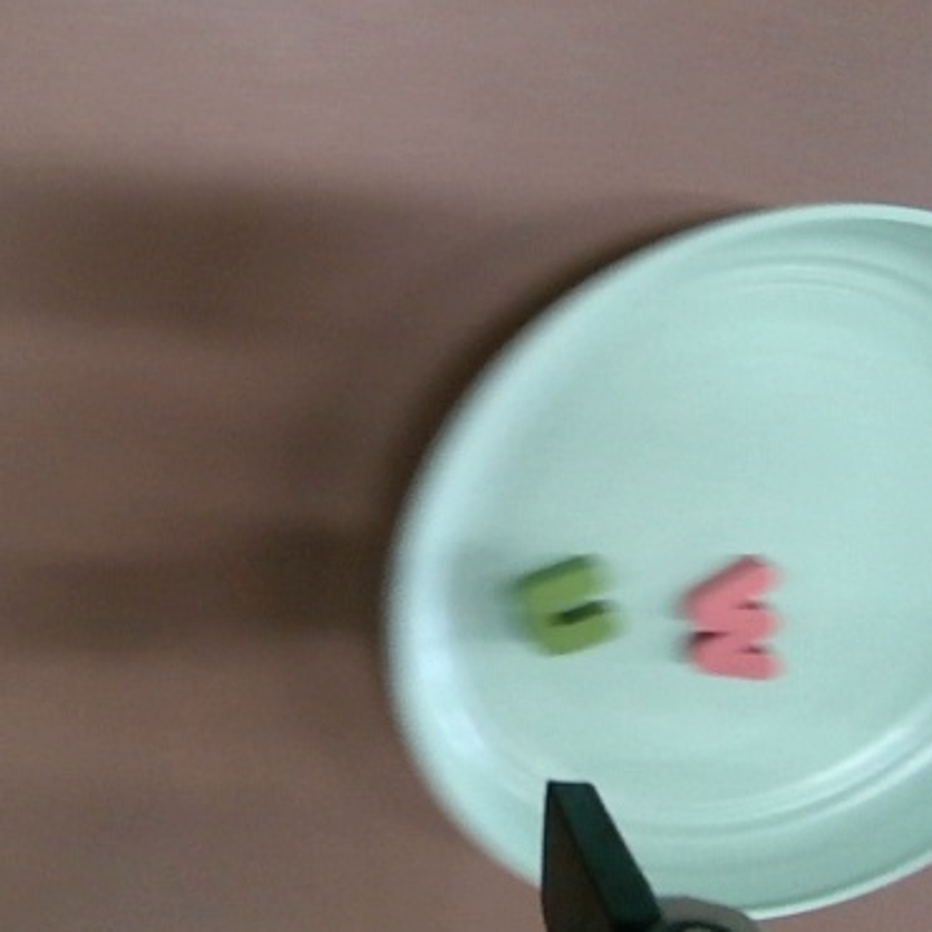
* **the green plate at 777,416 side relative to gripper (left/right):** right
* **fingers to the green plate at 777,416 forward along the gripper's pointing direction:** 9.2cm
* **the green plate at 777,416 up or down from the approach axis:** up
